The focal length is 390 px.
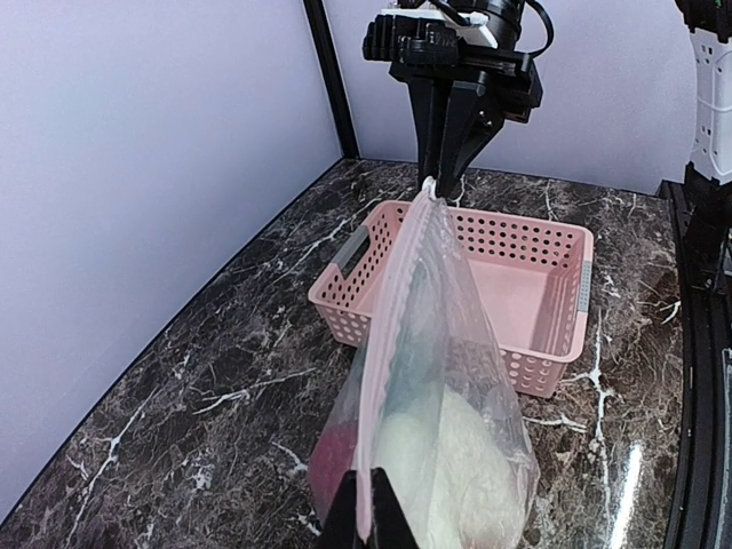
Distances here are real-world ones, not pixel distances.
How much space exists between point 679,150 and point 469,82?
2.133 ft

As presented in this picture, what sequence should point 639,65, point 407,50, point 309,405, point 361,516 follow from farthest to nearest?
1. point 639,65
2. point 309,405
3. point 407,50
4. point 361,516

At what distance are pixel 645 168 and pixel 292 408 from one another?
2.491ft

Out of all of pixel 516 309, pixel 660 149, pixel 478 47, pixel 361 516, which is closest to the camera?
pixel 361 516

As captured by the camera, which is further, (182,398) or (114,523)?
(182,398)

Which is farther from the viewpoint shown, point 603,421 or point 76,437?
point 76,437

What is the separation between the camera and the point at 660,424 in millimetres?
300

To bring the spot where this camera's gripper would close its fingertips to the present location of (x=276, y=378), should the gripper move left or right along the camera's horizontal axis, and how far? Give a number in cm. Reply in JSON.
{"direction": "left", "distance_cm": 10.1}

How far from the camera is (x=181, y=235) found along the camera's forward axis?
0.613 metres

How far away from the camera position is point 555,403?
1.179 feet

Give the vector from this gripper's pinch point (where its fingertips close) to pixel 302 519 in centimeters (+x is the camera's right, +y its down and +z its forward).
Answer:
(-5.5, 18.2, 23.6)

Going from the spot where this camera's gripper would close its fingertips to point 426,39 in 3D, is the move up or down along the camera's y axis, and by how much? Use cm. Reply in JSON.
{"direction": "up", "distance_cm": 16.7}

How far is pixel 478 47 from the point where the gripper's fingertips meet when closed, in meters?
0.239

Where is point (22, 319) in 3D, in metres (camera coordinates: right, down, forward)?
(-0.456, 0.059, 0.398)

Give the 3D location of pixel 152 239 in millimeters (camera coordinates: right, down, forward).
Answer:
(-325, -58, 567)

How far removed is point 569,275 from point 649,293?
0.124 meters

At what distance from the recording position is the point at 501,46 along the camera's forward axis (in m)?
0.214

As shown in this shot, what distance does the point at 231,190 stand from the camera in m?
0.685

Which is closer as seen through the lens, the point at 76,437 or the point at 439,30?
the point at 439,30

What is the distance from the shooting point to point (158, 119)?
526 millimetres

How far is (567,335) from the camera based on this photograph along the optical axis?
354 mm

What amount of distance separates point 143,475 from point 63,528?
15.5cm

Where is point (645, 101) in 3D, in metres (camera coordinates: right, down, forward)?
(0.526, -0.319, 0.530)

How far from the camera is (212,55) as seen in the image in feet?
1.879

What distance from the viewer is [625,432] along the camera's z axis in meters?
0.309

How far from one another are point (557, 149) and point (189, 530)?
2.838ft

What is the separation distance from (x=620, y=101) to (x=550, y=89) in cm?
13.8
